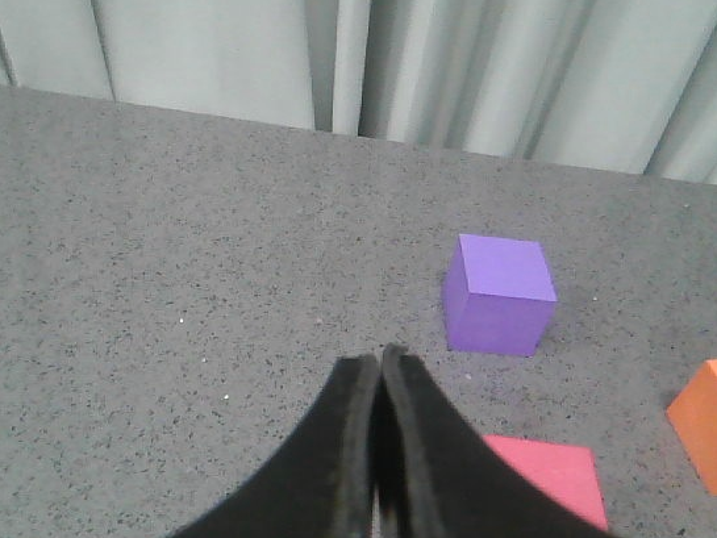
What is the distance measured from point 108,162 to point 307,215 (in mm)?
180

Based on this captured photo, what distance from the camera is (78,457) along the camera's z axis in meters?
0.37

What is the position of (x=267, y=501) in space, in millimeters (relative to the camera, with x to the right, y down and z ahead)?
(-10, 25, 71)

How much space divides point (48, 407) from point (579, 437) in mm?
330

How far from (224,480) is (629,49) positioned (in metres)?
0.51

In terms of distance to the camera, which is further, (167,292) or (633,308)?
(633,308)

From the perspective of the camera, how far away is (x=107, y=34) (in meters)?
0.61

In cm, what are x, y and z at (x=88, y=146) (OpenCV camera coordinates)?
(-23.9, -10.9, 58.1)

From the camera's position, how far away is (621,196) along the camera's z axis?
25.11 inches

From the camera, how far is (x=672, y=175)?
0.68 metres

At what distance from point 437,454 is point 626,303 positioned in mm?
489

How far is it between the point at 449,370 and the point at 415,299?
6.9 cm

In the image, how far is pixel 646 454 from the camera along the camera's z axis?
41.9 cm

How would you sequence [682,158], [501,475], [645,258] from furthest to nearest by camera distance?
[682,158] > [645,258] > [501,475]

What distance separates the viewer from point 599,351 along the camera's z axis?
0.48m

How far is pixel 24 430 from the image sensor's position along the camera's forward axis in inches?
14.94

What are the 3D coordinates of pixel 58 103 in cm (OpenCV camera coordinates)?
(-28.6, -15.9, 62.5)

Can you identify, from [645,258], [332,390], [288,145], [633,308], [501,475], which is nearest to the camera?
[501,475]

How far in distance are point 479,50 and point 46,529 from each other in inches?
20.57

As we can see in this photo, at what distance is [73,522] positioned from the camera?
13.63 inches

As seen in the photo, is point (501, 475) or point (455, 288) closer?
point (501, 475)

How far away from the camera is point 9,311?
17.31 inches

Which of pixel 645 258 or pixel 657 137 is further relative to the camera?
pixel 657 137
